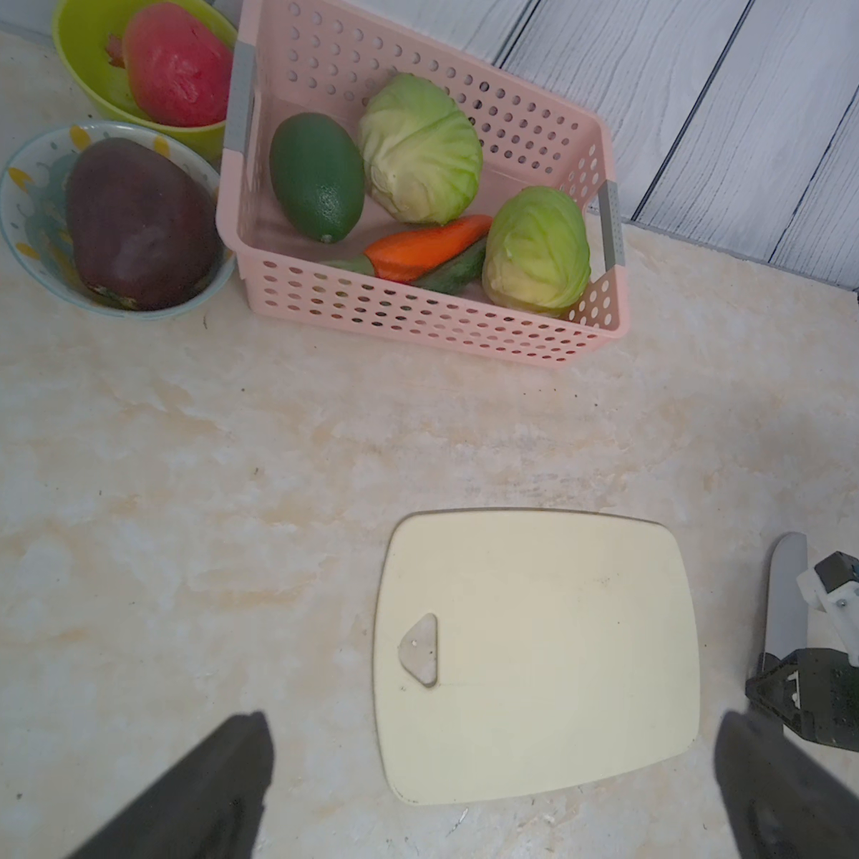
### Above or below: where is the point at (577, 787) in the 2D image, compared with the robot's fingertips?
In the 2D image, the point at (577, 787) is below the robot's fingertips.

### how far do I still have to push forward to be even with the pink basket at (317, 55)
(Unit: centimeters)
Approximately 39 cm.

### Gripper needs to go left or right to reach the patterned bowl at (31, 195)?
Looks like left.

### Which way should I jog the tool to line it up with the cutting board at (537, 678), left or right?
Right.

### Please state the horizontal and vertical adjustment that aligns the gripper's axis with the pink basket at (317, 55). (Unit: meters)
The gripper should go 0.12 m left and 0.17 m up.

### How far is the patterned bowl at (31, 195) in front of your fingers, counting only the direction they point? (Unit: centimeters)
That'd be 24 cm.

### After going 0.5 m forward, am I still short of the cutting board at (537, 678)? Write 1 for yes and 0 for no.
0

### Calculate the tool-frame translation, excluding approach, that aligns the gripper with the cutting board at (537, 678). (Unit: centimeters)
Shift 5 cm right and 23 cm down.

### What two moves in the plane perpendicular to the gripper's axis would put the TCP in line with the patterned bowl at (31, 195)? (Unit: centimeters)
It's 25 cm left and 8 cm up.

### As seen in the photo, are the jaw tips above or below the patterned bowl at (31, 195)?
The jaw tips appear below the patterned bowl at (31, 195) in the photo.

